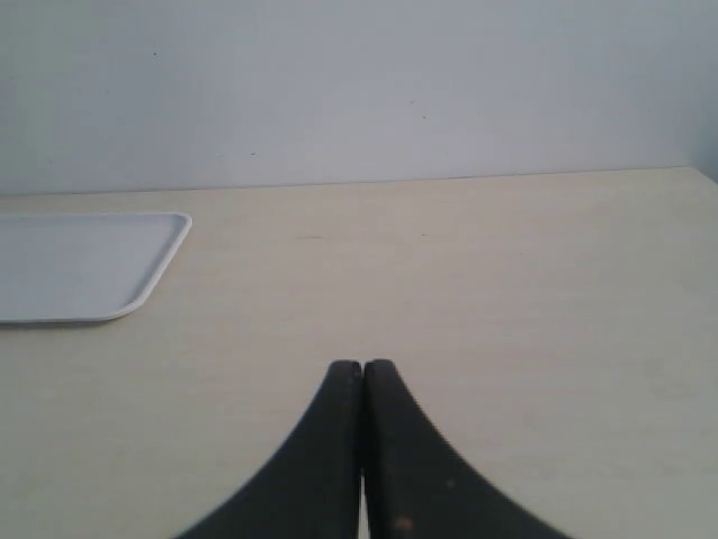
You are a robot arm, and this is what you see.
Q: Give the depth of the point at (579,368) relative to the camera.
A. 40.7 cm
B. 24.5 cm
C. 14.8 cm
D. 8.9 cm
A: A
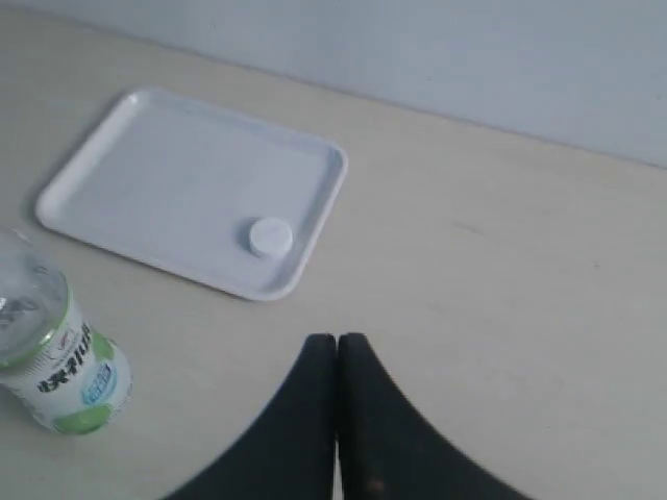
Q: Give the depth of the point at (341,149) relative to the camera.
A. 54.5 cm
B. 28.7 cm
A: A
